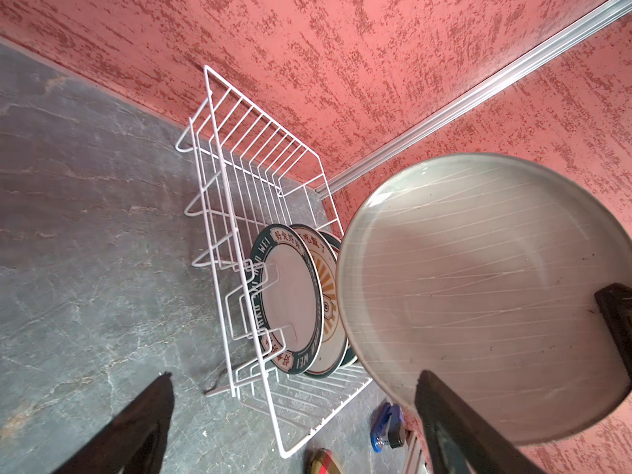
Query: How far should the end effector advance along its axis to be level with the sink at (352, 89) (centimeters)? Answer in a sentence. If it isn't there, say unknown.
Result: unknown
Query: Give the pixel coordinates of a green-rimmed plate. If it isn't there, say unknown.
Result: (288, 295)
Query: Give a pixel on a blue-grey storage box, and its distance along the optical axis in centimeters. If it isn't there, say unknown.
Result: unknown
